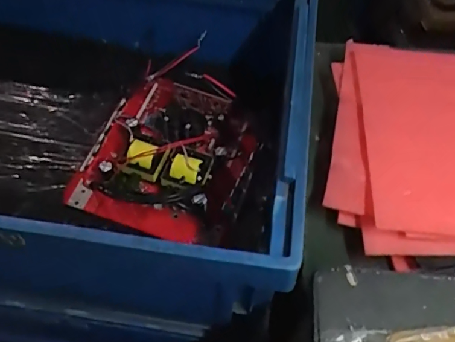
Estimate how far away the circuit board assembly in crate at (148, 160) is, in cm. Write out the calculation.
Edges: (197, 45), (128, 226)
Real span ≈ 21.6 cm
Apparent span = √((197 − 128)² + (226 − 45)²) = 194 px
Focal length ≈ 450 px
Depth = focal length × real span / apparent span = 450 × 21.6 / 194 = 50.1 cm
